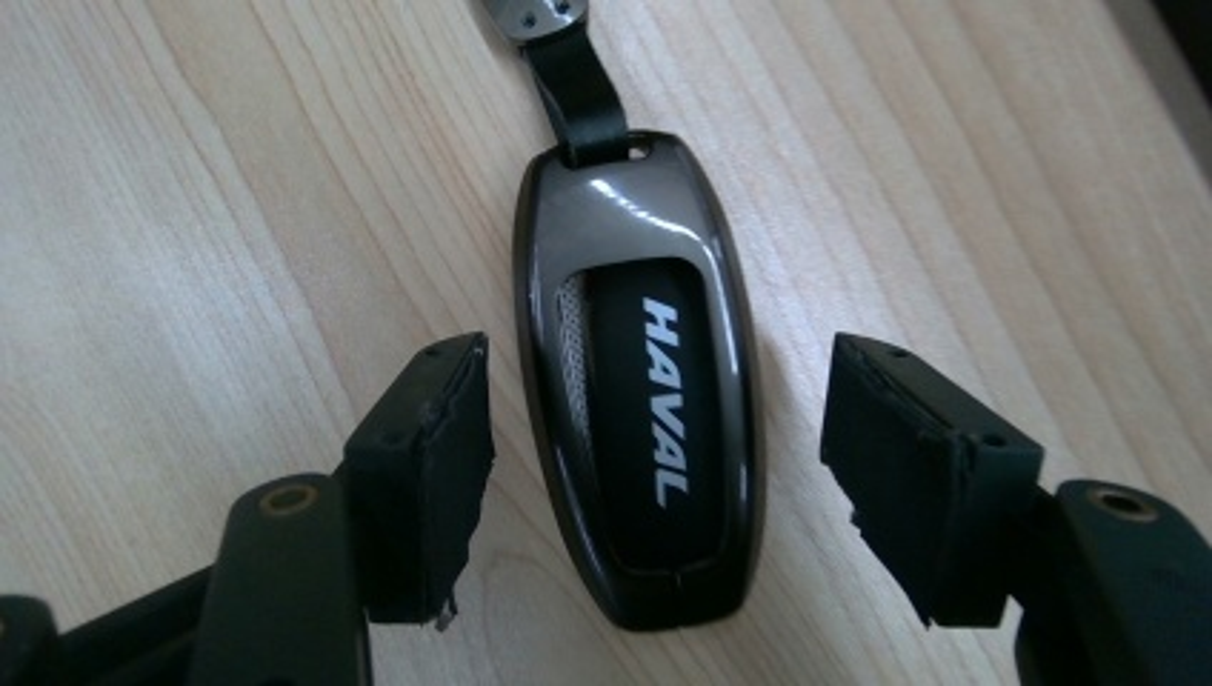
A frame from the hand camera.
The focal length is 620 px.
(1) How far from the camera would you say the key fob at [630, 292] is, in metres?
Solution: 0.106 m
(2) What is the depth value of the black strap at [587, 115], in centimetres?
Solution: 10.7 cm
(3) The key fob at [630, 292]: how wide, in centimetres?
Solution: 3.9 cm
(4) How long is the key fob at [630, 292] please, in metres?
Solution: 0.081 m
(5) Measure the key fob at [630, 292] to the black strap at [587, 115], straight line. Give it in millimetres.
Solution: 32 mm
